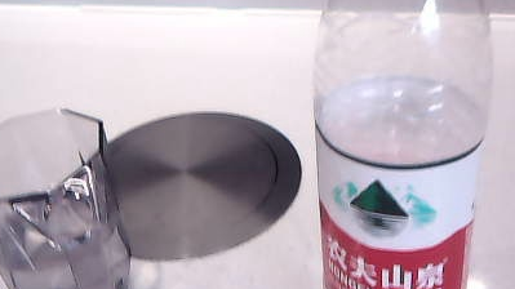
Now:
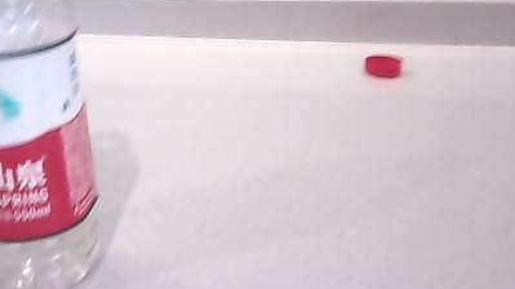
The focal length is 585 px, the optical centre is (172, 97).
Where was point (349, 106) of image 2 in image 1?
out of view
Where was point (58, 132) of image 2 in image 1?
[463, 233]
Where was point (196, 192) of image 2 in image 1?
out of view
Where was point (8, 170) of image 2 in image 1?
[407, 273]
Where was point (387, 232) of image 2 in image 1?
out of view
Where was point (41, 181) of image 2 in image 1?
[438, 282]
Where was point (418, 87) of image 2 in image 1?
out of view
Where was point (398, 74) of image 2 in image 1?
out of view
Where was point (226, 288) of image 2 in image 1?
out of view
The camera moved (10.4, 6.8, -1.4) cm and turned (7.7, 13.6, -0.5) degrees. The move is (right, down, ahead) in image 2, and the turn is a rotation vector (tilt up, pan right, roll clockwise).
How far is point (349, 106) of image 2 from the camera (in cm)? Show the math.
Same point in image 1: out of view, so can't triangulate
Depth by eye ≈ 48.4 cm
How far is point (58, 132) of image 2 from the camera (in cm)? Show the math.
Same point in image 1: (463, 233)
Lens distortion: small
Without the rotation = (463, 233) rotated by (-7.7, -13.6, 0.5) degrees = (312, 306)
Shift in x = 312 − 58 = 254 px
Pixels from centre = 312 − 172 = 140 px
Depth = (focal length × move right − pixels from centre × move ahead) / shift = (585 × 10.4 − 140 × (-1.4)) / 254 = (6084 − (-196)) / 254 = 6280 / 254 = 24.7 cm
